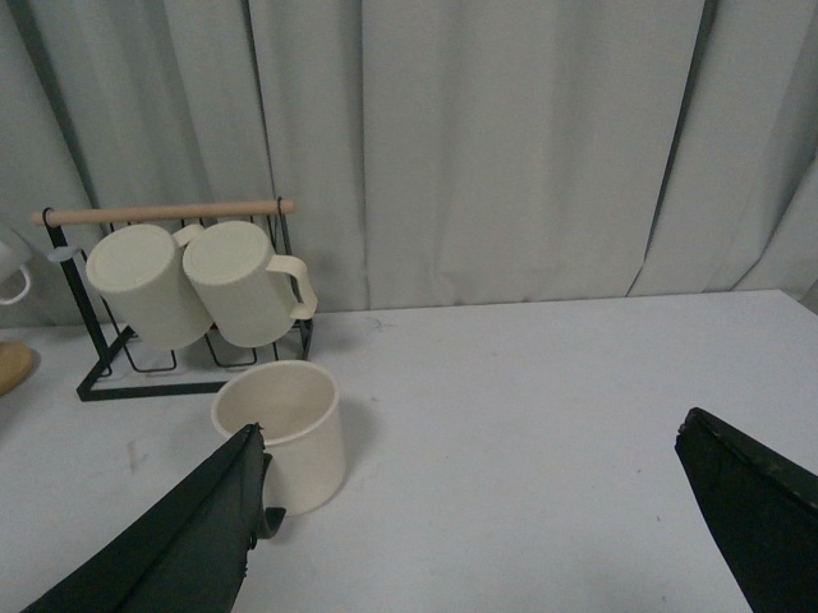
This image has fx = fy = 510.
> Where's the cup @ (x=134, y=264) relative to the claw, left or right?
Pretty sure it's left.
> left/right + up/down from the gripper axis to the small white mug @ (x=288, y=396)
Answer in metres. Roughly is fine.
It's 0.11 metres left and 0.21 metres down in the gripper's frame.
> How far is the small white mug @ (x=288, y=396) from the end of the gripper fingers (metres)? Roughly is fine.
My estimate: 0.36 metres.
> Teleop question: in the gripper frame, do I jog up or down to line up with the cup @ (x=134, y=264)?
In gripper coordinates, pointing straight at the cup @ (x=134, y=264) requires the gripper to move down.
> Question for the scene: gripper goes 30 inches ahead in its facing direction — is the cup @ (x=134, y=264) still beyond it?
No.
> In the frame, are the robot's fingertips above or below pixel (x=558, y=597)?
In the frame, the robot's fingertips are above pixel (x=558, y=597).
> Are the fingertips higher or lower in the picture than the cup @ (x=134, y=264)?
The fingertips are lower in the picture.
